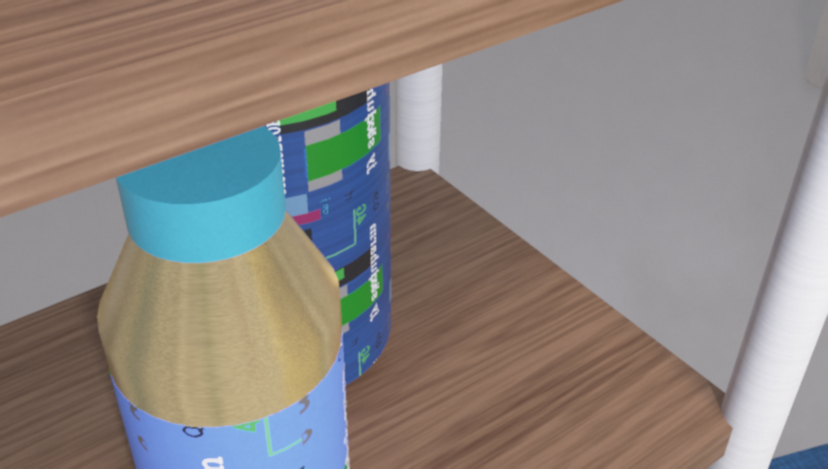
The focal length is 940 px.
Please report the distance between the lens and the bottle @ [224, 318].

6.8 in or so.

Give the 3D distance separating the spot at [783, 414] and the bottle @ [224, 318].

My estimate is 6.6 in.

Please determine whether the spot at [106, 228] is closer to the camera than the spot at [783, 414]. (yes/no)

no

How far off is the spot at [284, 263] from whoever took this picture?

The depth is 7.0 in.

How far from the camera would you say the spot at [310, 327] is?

7.2 in or so.

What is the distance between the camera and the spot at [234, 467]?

7.4 in or so.

